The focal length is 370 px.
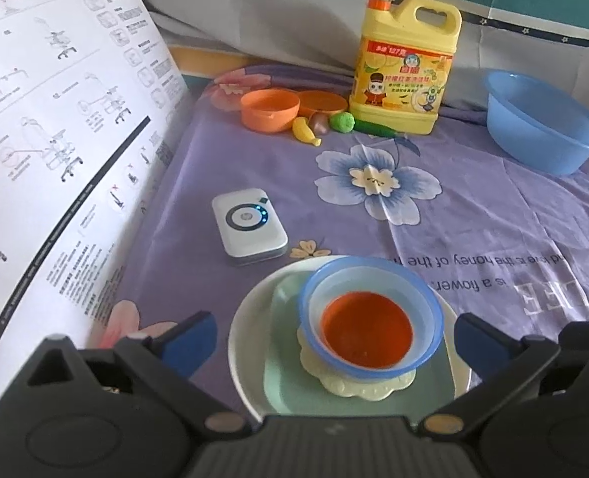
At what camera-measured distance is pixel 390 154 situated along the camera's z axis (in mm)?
521

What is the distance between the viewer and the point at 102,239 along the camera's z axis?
356 millimetres

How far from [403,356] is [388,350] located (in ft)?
0.039

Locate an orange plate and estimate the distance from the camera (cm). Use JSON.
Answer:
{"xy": [324, 102], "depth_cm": 59.4}

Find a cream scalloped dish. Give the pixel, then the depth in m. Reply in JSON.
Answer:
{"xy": [355, 386], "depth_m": 0.246}

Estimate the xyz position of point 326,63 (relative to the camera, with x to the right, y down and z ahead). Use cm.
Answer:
(5.1, -31.0, 60.4)

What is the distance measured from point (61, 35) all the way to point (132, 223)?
278mm

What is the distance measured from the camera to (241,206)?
390 mm

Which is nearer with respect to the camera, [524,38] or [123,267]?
[123,267]

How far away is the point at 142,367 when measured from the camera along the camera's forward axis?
0.267ft

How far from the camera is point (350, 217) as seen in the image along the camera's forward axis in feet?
1.351

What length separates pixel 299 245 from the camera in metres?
0.374

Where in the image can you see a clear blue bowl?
(423, 298)

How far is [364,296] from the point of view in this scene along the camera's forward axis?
269mm

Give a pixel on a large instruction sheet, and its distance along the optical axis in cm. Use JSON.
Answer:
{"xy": [30, 129], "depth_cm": 30.2}

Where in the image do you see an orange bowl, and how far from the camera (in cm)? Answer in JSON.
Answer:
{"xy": [270, 112], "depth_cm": 51.1}

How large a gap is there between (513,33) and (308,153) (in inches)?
19.37

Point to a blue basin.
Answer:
(545, 124)

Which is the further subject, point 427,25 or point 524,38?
point 524,38

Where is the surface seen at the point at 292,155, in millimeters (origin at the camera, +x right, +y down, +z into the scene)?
(-4, -114, 498)

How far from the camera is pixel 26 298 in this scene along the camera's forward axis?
0.829 ft

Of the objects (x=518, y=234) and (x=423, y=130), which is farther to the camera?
(x=423, y=130)

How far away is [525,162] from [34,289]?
2.292ft
